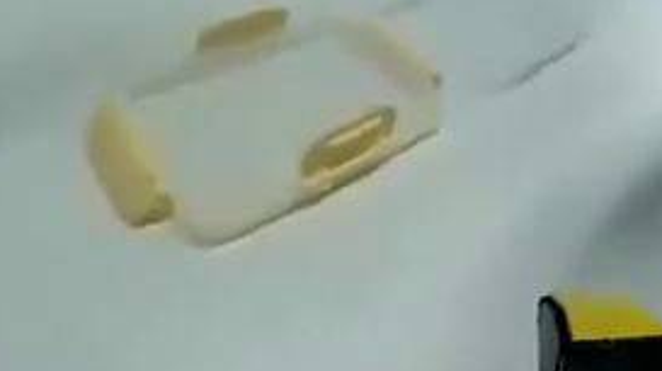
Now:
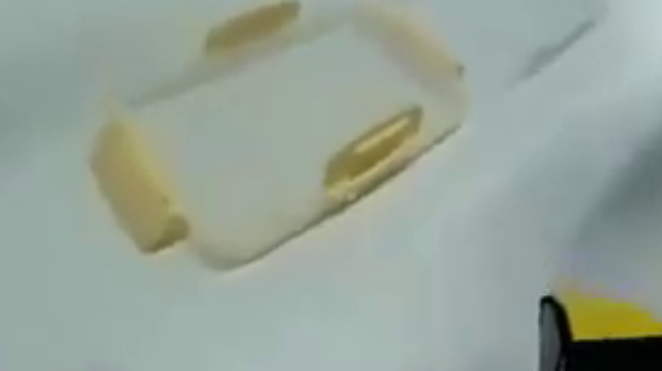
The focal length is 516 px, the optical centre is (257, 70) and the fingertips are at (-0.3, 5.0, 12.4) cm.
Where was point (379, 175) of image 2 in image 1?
[355, 170]
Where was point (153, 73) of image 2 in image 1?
[148, 69]
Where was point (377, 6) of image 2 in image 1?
[364, 19]
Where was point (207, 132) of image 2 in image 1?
[195, 123]
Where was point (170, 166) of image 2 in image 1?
[161, 153]
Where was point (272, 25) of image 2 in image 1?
[261, 30]
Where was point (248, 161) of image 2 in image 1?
[232, 151]
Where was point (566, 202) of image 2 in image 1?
[544, 207]
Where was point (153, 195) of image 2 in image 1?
[141, 175]
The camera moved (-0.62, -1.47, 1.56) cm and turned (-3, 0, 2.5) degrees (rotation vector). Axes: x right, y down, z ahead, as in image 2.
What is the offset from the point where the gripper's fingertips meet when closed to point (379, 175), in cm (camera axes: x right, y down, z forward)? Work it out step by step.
In image 1: (355, 170)
Lens distortion: small
Corrected for the turn = (355, 170) rotated by (3, 0, -2.5) degrees = (358, 138)
Parallax in y = 138 - 175 = -37 px
Pixels from centre = 138 - 70 = 68 px
Depth = (focal length * move down - pixels from centre * move ahead) / parallax = (516 * (-1.47) - 68 * 1.56) / (-37) = (-758.52 - 106.08) / (-37) = -864.6 / (-37) = 23.4 cm
Right of the camera ≈ 5.7 cm
Down from the camera ≈ 4.9 cm
Offset = (right, down, depth) - fingertips = (5.7, 4.9, 23.4) - (-0.3, 5.0, 12.4) = (6.0, -0.1, 11.0) cm
If I closed now, would that point be between the fingertips? no
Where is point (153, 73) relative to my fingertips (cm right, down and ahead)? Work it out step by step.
In image 1: (148, 69)
Lens distortion: small
Corrected for the turn = (148, 69) rotated by (3, 0, -2.5) degrees = (147, 47)
Parallax in y = 47 - 73 = -26 px
Pixels from centre = 47 - 70 = -23 px
Depth = (focal length * move down - pixels from centre * move ahead) / parallax = (516 * (-1.47) - (-23) * 1.56) / (-26) = (-758.52 - (-35.88)) / (-26) = -722.64 / (-26) = 27.8 cm
Right of the camera = (x - centre x) * depth / focal length = (153 - 257) * 27.8 / 516 = -5.6 cm
Down from the camera = (y - centre y) * depth / focal length = (73 - 70) * 27.8 / 516 = 0.2 cm
Offset = (right, down, depth) - fingertips = (-5.6, 0.2, 27.8) - (-0.3, 5.0, 12.4) = (-5.3, -4.8, 15.4) cm
If I closed now, would that point be between the fingertips? no
